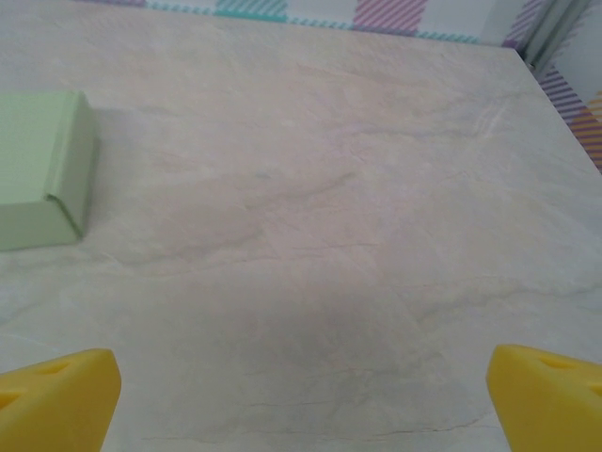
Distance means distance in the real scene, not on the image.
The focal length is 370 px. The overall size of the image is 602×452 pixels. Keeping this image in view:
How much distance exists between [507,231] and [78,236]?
1.012 ft

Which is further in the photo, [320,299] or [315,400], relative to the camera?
[320,299]

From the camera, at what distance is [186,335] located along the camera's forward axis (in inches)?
8.26

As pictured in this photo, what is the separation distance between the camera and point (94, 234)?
0.242 metres

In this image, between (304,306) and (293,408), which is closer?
(293,408)

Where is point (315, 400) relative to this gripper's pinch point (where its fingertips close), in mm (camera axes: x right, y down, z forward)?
(9, 58, 104)

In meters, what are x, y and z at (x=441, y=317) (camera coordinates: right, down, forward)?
(0.092, 0.058, 0.235)

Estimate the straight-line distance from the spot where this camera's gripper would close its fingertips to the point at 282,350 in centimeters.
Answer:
12.4

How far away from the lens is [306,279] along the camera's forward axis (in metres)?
0.240

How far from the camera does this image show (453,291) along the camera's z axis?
24.7 centimetres

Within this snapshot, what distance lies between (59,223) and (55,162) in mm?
37

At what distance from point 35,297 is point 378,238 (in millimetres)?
220

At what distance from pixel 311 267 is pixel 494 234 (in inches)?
5.78

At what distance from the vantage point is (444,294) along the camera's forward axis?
0.245m

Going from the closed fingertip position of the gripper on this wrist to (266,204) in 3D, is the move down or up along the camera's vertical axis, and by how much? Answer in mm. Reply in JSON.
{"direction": "up", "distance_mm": 52}

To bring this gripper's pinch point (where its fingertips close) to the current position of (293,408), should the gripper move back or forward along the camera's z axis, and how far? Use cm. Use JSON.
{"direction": "forward", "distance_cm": 10.1}

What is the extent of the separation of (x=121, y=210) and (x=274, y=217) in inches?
4.17

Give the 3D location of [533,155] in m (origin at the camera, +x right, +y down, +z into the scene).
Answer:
(0.223, -0.067, 0.345)

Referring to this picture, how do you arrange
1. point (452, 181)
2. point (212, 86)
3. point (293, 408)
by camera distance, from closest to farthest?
point (293, 408) < point (452, 181) < point (212, 86)

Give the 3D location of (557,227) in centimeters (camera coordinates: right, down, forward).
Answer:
(20.9, 0.0, 29.3)

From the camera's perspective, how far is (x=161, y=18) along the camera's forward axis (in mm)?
414

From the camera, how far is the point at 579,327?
0.794 feet

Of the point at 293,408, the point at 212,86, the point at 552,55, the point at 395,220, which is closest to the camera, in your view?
the point at 293,408

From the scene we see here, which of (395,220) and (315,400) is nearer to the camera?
(315,400)

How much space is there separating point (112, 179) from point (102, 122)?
0.219ft

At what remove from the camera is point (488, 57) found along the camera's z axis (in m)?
0.449

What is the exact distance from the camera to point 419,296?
24.2cm
